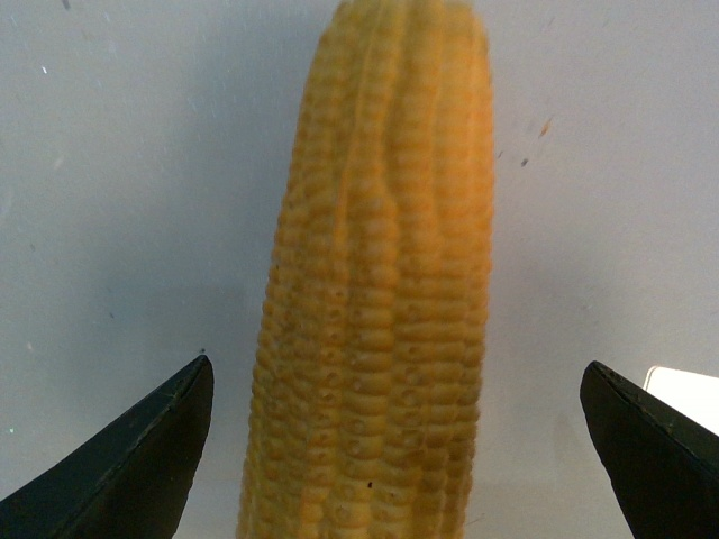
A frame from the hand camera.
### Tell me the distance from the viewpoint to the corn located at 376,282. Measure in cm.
About 7.6 centimetres.

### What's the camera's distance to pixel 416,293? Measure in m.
About 0.077 metres.

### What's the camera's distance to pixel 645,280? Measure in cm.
About 12.6 centimetres.

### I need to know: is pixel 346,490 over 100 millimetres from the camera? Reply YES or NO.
NO.

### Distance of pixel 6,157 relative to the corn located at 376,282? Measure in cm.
About 11.1 centimetres.

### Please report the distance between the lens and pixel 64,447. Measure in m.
About 0.125 metres.

